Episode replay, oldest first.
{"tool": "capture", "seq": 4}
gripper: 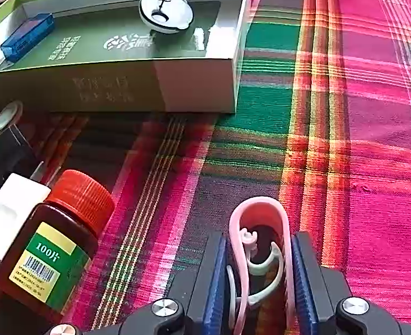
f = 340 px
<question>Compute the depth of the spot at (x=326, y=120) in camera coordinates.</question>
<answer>about 16.5 cm</answer>
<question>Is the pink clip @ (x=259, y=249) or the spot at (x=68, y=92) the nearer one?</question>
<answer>the pink clip @ (x=259, y=249)</answer>
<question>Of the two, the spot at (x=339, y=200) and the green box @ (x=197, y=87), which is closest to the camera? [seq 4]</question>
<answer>the spot at (x=339, y=200)</answer>
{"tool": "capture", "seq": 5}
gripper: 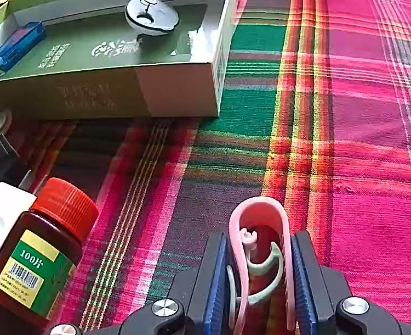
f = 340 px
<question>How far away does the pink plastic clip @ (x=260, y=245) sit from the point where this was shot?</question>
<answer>about 12.5 cm</answer>
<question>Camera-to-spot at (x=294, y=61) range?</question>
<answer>about 19.8 cm</answer>
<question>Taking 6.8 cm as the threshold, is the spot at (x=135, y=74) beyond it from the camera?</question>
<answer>yes</answer>
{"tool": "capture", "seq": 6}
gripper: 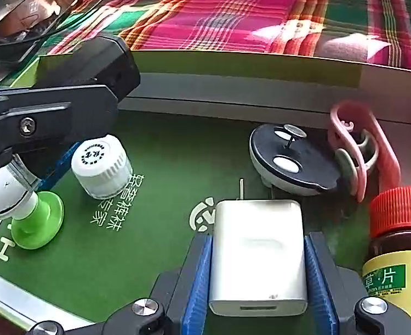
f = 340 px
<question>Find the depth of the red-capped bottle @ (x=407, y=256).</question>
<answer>about 8.8 cm</answer>
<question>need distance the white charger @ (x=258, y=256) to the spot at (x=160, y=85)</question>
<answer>about 12.0 cm</answer>
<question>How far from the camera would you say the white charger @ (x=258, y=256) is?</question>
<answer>about 10.9 cm</answer>
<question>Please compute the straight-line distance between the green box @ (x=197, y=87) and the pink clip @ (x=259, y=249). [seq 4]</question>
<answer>about 8.4 cm</answer>
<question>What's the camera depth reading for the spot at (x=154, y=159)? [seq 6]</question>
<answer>about 17.3 cm</answer>
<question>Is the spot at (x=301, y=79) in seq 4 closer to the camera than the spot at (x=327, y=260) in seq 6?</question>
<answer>no</answer>
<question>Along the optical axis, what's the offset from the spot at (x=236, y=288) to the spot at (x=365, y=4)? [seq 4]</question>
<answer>about 13.1 cm</answer>
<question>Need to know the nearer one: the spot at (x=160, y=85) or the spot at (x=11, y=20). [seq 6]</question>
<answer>the spot at (x=160, y=85)</answer>
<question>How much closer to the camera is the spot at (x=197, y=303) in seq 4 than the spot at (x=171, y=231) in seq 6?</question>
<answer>6.3 cm</answer>
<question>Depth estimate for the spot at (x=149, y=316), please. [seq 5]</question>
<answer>about 7.9 cm</answer>
